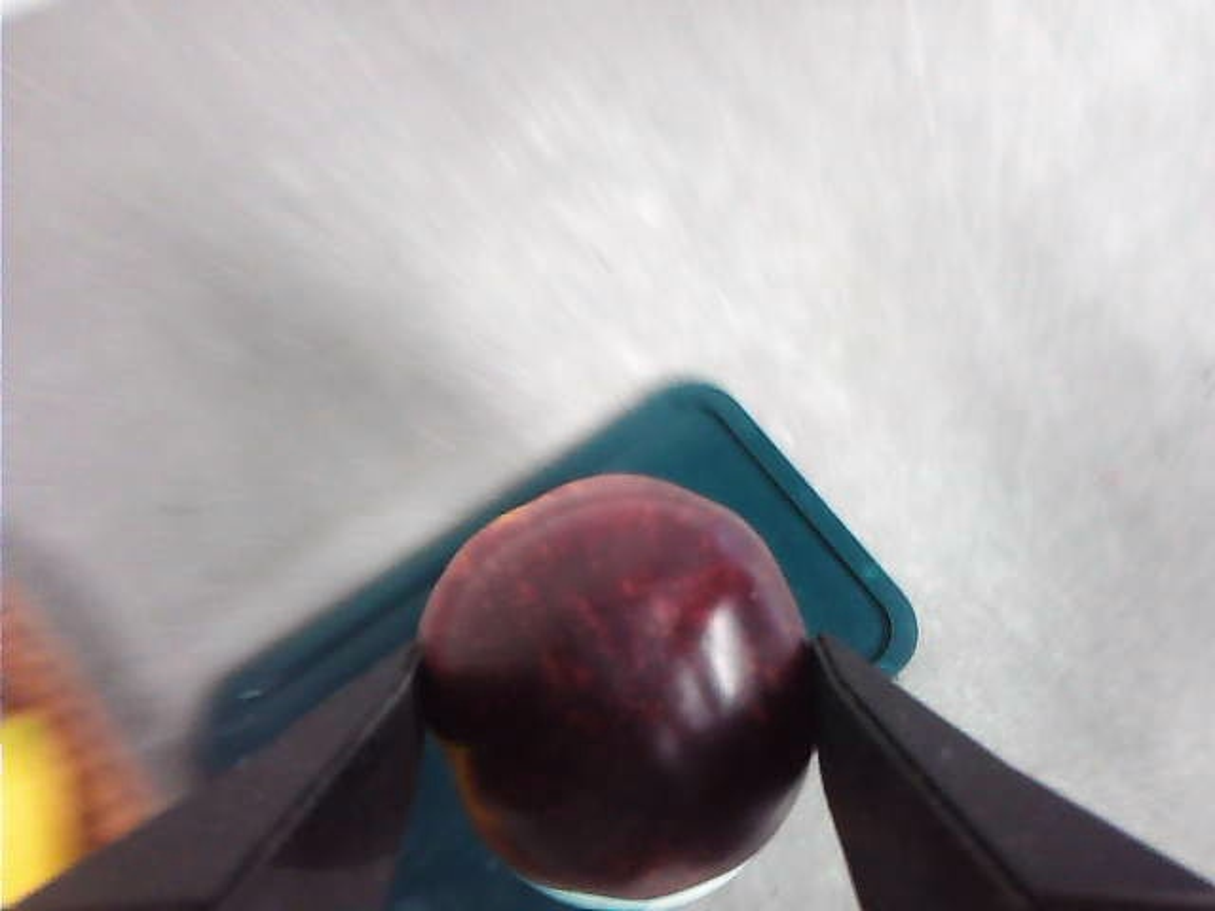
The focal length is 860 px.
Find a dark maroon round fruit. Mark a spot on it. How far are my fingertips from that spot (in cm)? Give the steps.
Where the fingertips would meet: at (628, 663), depth ~ 12.3 cm
Dark maroon round fruit: at (614, 636), depth ~ 11.0 cm
Ahead = object depth - fingertip depth = 11.0 - 12.3 = -1.3 cm
Right of the fingertips ~ -0.2 cm
Down from the fingertips ~ -0.7 cm
Straight-line distance = sqrt(ahead**2 + right**2 + down**2) = sqrt((-1.3)**2 + (-0.2)**2 + (-0.7)**2) = 1.5 cm
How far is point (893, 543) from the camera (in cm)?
39.7
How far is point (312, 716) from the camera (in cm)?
9.9
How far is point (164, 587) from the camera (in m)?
0.344
